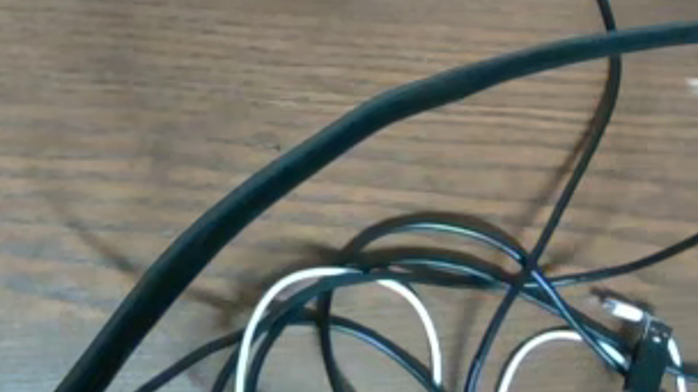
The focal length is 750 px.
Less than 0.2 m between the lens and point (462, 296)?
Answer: Nope.
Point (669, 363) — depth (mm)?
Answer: About 391 mm.
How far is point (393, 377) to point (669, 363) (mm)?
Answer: It comes to 147 mm.
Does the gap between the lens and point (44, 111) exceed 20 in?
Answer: Nope.
